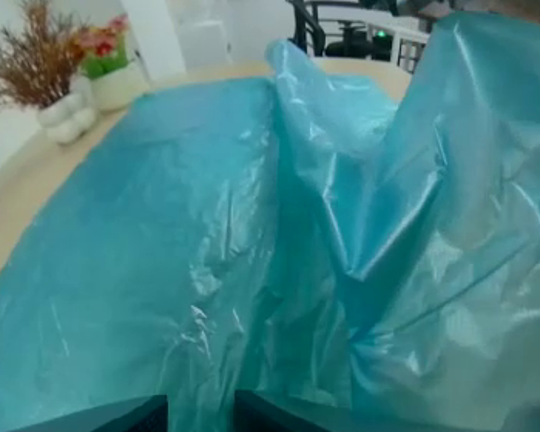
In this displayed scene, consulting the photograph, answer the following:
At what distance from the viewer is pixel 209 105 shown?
0.302m

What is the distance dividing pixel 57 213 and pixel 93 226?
0.097 metres

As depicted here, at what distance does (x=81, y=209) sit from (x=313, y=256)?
0.647ft

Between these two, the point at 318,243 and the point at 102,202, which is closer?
the point at 318,243

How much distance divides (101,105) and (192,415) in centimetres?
59.7

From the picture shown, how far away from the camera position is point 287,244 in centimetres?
14.4

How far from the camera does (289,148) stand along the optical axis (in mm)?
222

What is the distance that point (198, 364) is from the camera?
3.77 inches

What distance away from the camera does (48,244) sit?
147 mm

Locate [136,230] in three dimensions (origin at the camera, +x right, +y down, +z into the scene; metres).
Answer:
(-0.091, 0.007, 0.145)

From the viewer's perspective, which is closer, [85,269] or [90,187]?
[85,269]

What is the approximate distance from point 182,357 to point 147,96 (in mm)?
555

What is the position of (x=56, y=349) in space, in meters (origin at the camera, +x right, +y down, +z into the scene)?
(-0.140, 0.084, 0.094)

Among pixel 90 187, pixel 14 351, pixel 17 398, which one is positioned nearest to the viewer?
pixel 17 398

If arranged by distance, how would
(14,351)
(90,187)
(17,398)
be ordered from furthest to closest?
(90,187), (14,351), (17,398)

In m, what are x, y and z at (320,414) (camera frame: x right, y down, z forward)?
(0.022, 0.065, 0.064)

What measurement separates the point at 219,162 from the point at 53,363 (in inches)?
7.90

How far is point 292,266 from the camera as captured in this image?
13.5 cm

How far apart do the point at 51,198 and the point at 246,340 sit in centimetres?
31.0

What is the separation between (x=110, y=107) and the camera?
434 mm

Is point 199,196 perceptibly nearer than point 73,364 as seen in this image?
No

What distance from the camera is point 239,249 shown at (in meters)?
0.139

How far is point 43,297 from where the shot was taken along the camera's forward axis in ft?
0.380
